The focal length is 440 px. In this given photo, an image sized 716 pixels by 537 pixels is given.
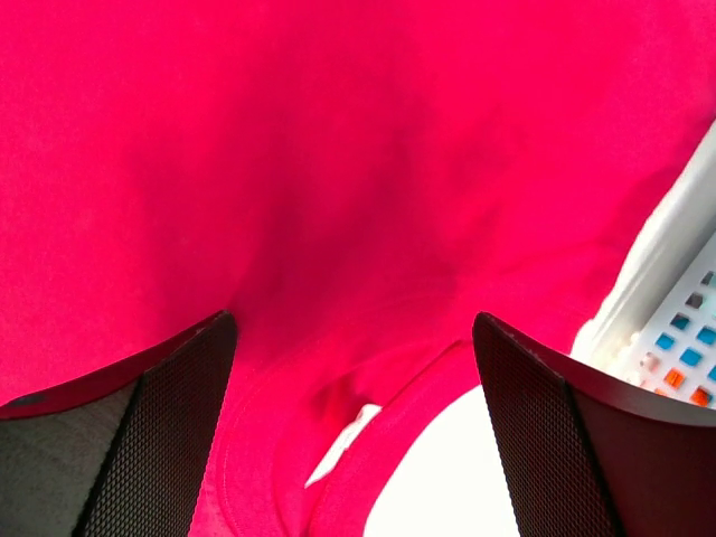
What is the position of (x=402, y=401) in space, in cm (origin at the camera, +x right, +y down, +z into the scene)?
(1.8, 5.6, 18.3)

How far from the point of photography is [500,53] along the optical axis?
14.2 cm

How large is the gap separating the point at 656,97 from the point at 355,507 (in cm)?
21.1

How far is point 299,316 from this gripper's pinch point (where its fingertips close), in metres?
0.02

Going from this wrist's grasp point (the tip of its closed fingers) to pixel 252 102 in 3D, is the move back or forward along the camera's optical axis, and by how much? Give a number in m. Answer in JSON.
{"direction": "back", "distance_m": 0.022}

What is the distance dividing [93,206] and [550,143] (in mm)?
154

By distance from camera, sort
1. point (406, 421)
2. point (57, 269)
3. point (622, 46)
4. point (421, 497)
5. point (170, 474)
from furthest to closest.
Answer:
point (421, 497) → point (406, 421) → point (622, 46) → point (57, 269) → point (170, 474)

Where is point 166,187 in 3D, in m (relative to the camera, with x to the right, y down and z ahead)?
(-0.057, -0.024, 0.129)

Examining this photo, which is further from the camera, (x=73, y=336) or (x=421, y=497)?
(x=421, y=497)

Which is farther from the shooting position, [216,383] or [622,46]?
[622,46]

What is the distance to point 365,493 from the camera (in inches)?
7.78

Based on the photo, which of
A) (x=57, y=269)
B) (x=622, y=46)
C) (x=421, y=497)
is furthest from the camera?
(x=421, y=497)

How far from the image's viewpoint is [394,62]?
13.4cm

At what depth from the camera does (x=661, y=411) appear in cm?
6.9

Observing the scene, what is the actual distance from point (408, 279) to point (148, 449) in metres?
0.10

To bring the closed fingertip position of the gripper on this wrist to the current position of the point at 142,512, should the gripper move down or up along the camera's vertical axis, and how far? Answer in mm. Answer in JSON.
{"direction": "down", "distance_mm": 31}

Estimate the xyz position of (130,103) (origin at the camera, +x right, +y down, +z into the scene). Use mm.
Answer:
(-63, -45, 119)

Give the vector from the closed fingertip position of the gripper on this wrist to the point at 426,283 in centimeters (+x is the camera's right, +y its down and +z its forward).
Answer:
(2.8, -1.2, 1.7)

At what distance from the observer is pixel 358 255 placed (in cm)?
15.5

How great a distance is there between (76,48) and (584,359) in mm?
226

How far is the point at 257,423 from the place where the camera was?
6.62 inches

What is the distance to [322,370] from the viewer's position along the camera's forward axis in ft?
0.55

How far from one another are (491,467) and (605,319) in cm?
9.1

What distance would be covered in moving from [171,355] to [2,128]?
0.08 m

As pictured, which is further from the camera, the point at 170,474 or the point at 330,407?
the point at 330,407

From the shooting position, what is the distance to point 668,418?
2.47 inches

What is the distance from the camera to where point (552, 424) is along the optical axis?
90 millimetres
